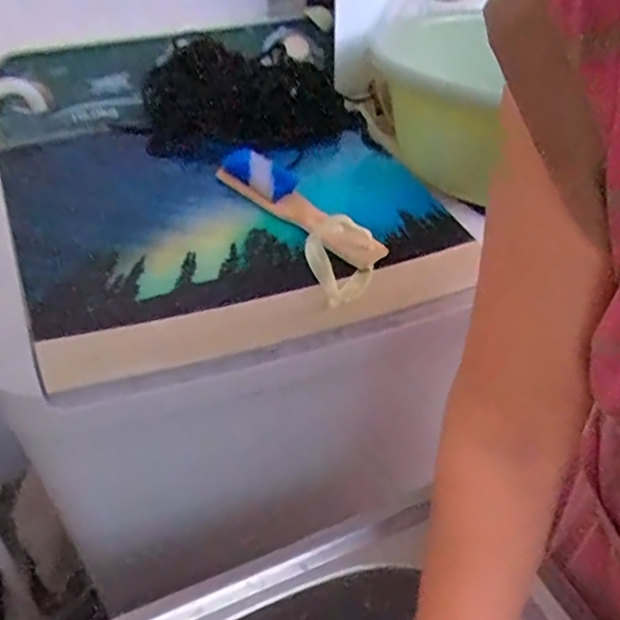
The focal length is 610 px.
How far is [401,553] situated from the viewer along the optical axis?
1.706 feet

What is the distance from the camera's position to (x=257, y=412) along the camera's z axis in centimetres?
56.3

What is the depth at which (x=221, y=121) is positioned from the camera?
0.73 metres

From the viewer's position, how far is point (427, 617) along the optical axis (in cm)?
37.5

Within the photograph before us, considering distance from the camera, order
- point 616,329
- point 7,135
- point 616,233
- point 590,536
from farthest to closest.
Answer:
point 7,135 > point 590,536 > point 616,329 > point 616,233

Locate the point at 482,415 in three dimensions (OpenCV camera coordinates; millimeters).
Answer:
(104, 63, 370)

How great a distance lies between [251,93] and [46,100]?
0.788 feet

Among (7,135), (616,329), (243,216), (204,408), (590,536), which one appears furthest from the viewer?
(7,135)

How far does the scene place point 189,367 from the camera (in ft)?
1.68

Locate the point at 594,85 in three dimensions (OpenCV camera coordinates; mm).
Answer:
(109, -86, 235)

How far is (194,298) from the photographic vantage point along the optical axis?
1.802 feet

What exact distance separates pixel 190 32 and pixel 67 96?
185mm

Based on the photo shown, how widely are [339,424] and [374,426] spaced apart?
0.04 metres

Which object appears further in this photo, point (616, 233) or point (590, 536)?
point (590, 536)

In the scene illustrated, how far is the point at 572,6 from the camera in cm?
23.1

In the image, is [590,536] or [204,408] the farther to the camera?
[204,408]

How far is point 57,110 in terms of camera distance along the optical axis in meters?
0.71

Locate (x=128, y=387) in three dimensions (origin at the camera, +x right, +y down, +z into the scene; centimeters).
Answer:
(-14.8, 6.3, 49.9)

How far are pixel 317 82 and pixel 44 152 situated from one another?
351mm

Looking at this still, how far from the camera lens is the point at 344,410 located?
59.8cm

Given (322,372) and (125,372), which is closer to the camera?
(125,372)

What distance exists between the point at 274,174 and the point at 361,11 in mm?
268

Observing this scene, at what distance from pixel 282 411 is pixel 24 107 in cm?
46.6
